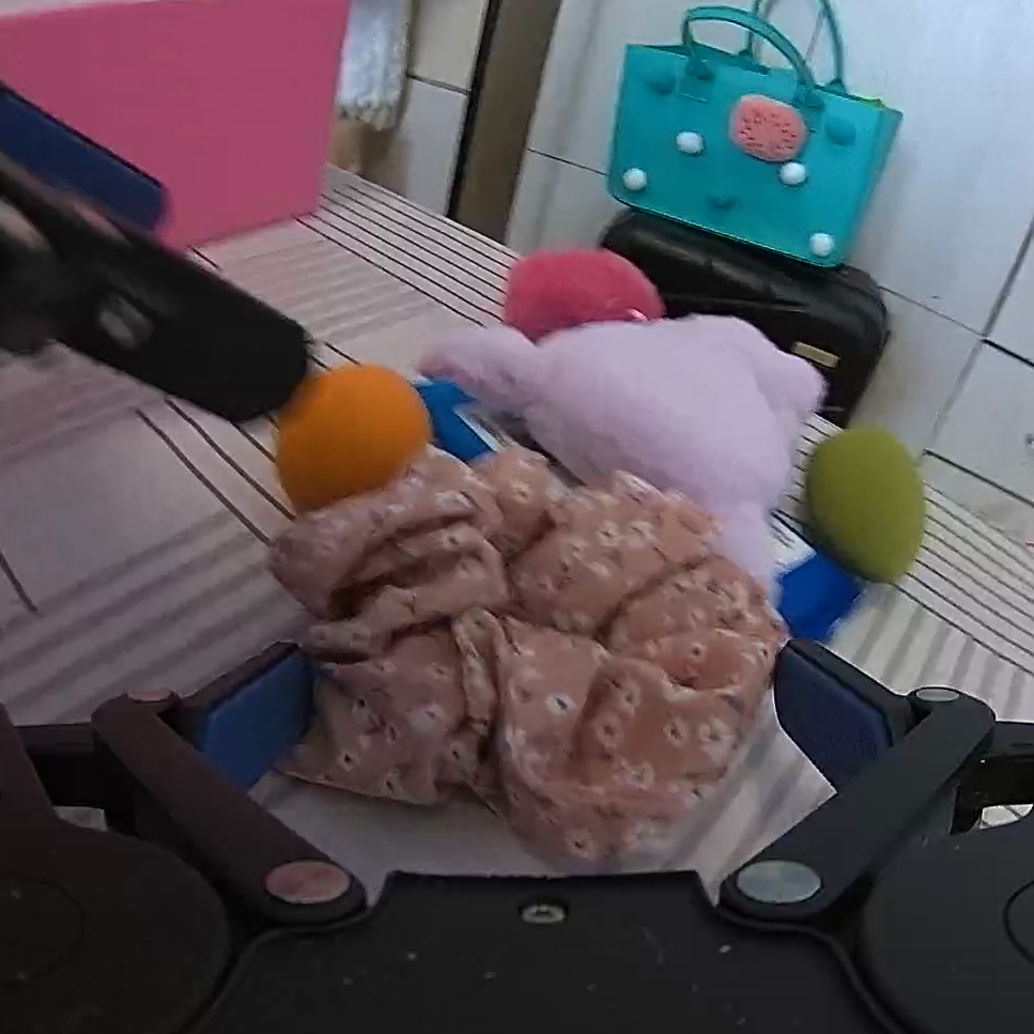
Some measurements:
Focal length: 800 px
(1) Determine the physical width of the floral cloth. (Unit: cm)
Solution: 6.0
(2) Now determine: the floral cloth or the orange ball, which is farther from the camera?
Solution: orange ball
